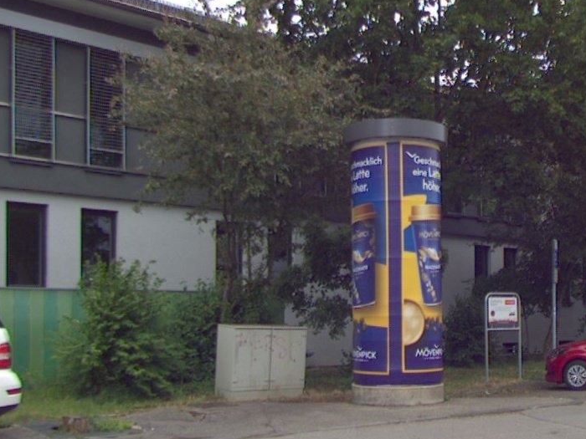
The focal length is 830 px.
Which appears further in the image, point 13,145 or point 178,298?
point 13,145

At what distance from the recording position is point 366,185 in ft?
41.4

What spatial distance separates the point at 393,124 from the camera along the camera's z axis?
1235 centimetres

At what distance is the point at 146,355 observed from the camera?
1280 cm

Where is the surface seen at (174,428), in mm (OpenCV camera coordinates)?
(-1485, 2541, 10556)

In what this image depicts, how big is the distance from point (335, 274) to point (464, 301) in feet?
15.2

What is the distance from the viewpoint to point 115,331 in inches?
519

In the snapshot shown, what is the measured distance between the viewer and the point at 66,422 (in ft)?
34.2

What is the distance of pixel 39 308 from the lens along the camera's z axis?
47.4 ft

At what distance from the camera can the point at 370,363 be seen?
12.3 m

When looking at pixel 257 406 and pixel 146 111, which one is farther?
pixel 146 111

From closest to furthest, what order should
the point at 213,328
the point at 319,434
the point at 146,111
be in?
the point at 319,434 < the point at 146,111 < the point at 213,328

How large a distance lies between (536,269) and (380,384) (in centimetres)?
1263

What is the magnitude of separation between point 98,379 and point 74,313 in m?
1.99

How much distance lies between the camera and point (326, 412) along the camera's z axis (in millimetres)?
11148

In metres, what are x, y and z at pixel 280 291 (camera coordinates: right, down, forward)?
(-0.25, 1.43, 17.31)

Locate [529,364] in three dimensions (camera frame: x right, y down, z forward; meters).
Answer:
(5.96, 3.52, 20.27)

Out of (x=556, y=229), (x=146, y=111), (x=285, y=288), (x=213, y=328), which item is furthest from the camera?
(x=556, y=229)

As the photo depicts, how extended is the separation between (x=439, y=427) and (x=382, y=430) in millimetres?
730

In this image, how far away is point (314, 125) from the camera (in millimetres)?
13548

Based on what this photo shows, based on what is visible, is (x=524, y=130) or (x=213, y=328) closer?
(x=213, y=328)

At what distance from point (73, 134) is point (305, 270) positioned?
213 inches

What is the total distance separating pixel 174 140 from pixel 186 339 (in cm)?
364
